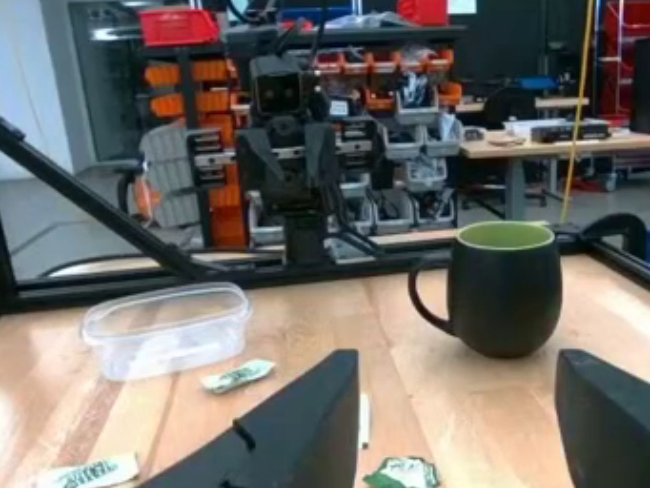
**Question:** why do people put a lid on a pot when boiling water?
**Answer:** A lid traps heat so the water boils faster.

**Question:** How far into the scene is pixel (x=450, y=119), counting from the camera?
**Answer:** About 88.6 inches

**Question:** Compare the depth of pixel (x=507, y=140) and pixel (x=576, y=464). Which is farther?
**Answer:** Pixel (x=507, y=140)

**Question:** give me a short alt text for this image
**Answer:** Robot gripper view of a tabletop in a cluttered workshop.

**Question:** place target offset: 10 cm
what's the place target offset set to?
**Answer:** 10 cm

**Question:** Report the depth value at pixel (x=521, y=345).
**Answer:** About 19.8 inches

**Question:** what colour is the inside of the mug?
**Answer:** The inside of the mug is green.

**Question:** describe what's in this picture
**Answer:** A gripper's two dark jaws reach over a wooden table with a mug, a clear plastic container and some small packets or wrappers, with a workshop full of parts bins behind.

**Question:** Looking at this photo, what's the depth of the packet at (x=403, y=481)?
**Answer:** About 14.6 inches

